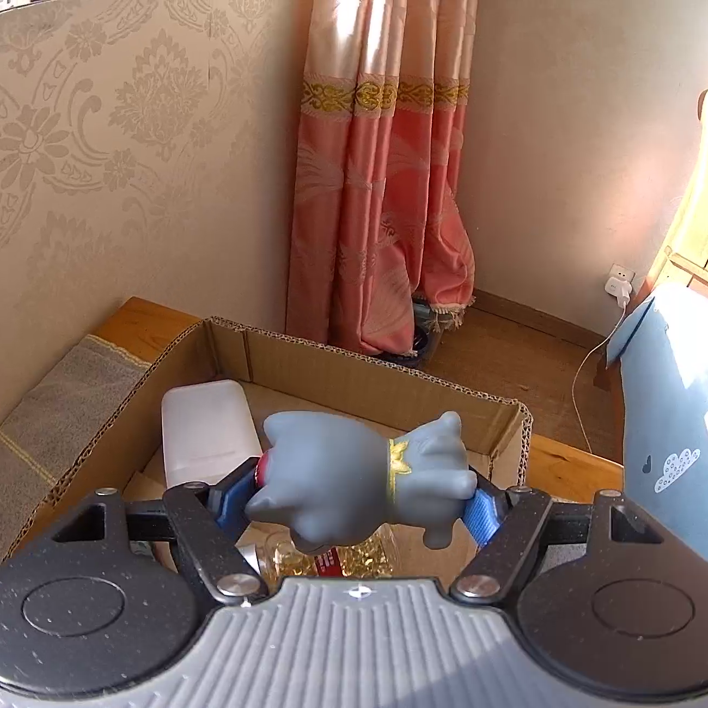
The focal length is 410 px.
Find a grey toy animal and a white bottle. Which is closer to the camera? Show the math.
Grey toy animal: at (332, 480), depth ≈ 11.1 cm
White bottle: at (208, 428), depth ≈ 24.2 cm
Compare the depths: 11.1 < 24.2
Closer to the camera: grey toy animal
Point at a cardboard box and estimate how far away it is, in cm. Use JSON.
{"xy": [280, 372], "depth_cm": 30.8}
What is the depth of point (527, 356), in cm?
123.3
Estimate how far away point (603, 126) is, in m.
0.822
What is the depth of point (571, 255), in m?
1.123
